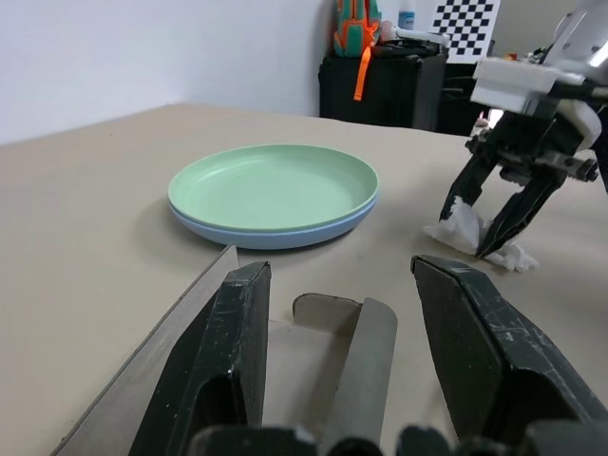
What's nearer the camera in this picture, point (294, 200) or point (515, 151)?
Point (515, 151)
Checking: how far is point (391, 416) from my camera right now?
About 0.173 metres
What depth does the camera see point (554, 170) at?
About 0.245 metres
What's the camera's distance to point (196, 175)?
About 0.403 metres
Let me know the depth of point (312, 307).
About 0.221 metres
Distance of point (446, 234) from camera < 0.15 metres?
No
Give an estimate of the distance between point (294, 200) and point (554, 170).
About 0.214 metres
